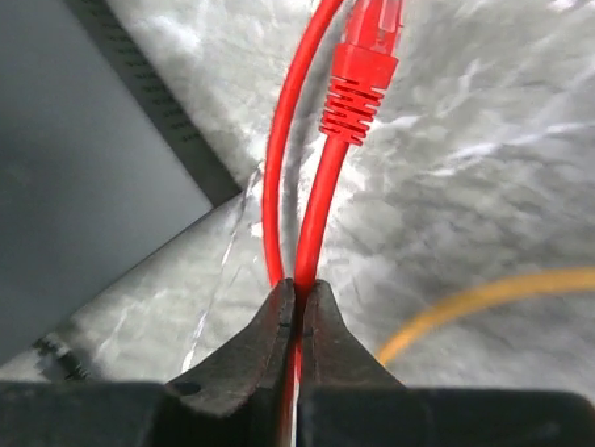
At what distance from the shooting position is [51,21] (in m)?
0.162

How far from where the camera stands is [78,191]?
178 mm

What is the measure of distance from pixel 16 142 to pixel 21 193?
0.059ft

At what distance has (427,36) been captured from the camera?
15.7 cm

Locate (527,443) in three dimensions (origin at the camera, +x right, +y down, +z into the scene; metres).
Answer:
(0.014, 0.013, 0.030)

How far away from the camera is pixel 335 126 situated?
12.6 cm

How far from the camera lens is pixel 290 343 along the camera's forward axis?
100mm

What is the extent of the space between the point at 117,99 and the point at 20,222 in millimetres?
63

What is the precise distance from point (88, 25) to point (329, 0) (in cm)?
7.5

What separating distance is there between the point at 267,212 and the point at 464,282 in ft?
0.235

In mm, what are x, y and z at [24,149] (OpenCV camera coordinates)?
(-92, -25, 179)

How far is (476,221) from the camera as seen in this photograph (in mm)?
169

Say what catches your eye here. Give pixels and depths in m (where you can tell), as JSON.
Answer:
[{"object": "switch", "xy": [22, 167], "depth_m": 0.181}, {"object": "grey marbled table", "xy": [575, 115], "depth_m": 0.151}, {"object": "thin red cable", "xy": [323, 201]}]

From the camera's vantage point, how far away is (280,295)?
12.6cm

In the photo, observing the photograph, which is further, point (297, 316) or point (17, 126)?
point (17, 126)

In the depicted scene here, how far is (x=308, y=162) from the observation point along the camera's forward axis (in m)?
0.179

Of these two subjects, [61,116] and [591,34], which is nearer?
[591,34]

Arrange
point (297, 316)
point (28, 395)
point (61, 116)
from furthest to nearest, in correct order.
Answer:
point (61, 116) → point (297, 316) → point (28, 395)
